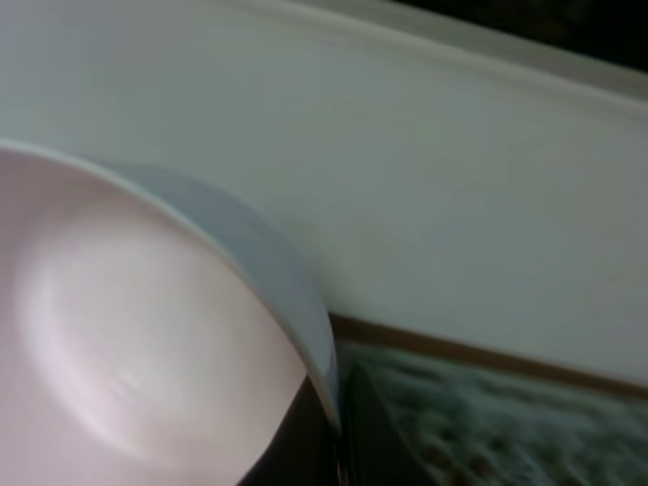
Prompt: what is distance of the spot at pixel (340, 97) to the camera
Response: 15.9 inches

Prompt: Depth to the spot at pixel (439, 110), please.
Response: 15.9 inches

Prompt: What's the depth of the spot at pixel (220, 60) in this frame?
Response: 15.3 inches

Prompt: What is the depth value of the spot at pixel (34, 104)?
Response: 17.0 inches

